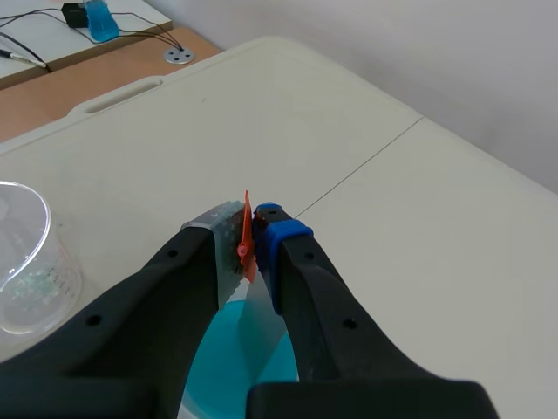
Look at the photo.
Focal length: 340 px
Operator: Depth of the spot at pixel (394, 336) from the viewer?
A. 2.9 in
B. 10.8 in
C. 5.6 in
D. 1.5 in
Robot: B.
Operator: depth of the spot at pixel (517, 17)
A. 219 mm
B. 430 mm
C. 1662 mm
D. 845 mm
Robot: B.
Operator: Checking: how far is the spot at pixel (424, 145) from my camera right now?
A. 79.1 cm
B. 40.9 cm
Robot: B.
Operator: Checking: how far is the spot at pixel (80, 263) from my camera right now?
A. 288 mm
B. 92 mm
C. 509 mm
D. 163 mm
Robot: A.
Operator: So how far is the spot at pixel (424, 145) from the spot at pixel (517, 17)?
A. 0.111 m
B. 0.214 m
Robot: B.
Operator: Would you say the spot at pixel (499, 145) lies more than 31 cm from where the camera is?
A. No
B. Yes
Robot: B.
